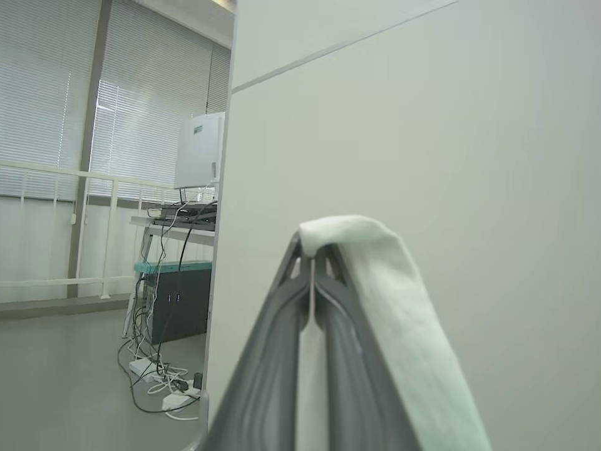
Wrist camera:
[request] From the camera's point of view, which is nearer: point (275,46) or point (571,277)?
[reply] Point (571,277)
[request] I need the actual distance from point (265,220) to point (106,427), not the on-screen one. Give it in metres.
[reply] About 1.084 metres
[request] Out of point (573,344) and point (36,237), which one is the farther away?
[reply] Point (36,237)
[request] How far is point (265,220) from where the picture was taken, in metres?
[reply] About 0.932 metres
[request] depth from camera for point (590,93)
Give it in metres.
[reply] About 0.451 metres
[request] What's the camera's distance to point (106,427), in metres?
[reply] About 1.220 metres
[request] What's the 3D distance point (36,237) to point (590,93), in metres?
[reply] About 2.847 metres
